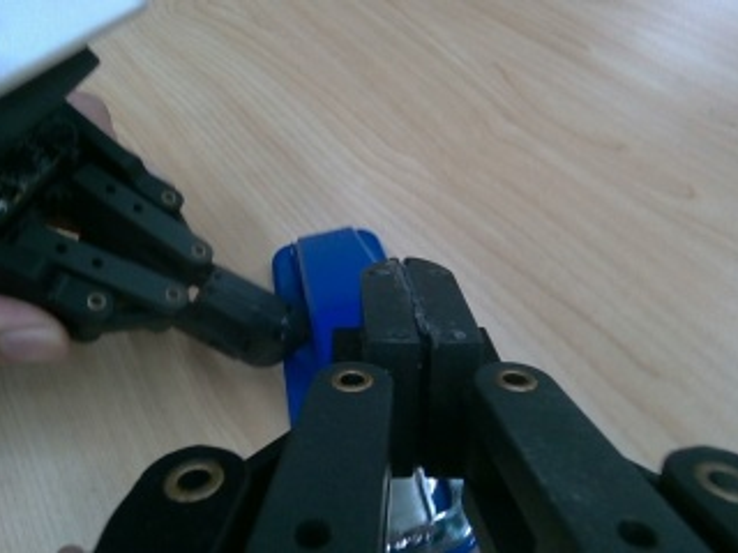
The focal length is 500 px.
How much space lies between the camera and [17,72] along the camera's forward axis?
10.1cm

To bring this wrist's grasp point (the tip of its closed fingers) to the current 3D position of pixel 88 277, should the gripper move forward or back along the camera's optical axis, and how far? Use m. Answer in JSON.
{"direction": "forward", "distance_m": 0.029}

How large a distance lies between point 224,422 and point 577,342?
0.465 ft

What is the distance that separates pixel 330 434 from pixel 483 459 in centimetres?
2.5

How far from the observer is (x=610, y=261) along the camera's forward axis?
0.224 m

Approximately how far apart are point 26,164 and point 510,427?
144 mm

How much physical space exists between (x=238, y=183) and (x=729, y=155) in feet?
0.840

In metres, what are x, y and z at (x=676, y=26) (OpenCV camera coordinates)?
(0.204, -0.166, 0.332)

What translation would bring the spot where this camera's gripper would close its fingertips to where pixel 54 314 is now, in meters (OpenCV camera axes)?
(-0.096, 0.004, 0.026)

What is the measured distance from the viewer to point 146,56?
0.333 m

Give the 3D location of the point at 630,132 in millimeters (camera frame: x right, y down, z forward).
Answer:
(143, -79, 274)

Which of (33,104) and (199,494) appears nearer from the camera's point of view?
(199,494)

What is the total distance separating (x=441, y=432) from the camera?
80 mm

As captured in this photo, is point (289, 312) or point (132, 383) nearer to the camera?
point (289, 312)

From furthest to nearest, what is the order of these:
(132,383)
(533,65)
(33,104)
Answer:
(533,65) > (132,383) > (33,104)

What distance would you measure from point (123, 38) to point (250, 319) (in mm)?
289

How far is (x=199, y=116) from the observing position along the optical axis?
0.962ft

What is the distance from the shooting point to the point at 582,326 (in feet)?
0.676

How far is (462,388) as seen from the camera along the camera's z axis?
7.8 centimetres

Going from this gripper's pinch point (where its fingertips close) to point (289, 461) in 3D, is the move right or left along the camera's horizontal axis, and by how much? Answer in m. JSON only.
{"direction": "left", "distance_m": 0.016}

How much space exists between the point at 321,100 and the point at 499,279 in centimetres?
15.7

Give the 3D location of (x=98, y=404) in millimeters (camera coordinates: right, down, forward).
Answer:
(-105, 50, 193)

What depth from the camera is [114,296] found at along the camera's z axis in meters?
0.147

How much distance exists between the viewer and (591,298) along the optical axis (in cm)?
21.4

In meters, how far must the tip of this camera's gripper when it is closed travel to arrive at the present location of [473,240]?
0.130

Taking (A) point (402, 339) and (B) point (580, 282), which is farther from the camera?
(B) point (580, 282)

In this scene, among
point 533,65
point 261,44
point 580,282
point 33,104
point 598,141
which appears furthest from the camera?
point 261,44
